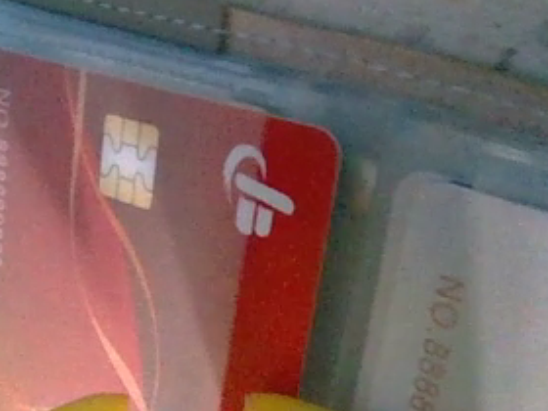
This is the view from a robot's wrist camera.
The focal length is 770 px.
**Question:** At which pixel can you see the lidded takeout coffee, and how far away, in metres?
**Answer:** No lidded takeout coffee in view, so I can't say.

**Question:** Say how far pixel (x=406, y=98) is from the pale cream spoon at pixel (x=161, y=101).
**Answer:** I don't see the pale cream spoon anywhere in the frame.

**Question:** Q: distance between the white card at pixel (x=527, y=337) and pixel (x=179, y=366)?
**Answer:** 0.042 metres

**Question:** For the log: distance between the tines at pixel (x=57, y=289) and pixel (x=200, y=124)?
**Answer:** This photo doesn't show any tines.

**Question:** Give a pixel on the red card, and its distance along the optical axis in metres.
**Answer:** (x=116, y=259), 0.100 metres

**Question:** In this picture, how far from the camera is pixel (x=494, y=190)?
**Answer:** 0.082 metres

